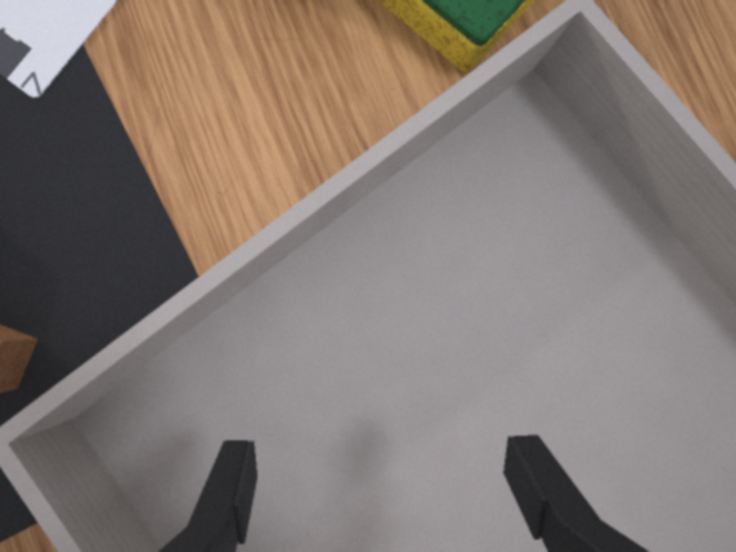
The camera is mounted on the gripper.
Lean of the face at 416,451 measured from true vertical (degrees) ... 90
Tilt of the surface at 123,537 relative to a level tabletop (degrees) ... 90
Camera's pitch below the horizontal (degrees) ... 83
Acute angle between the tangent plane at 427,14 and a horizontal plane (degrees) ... 88
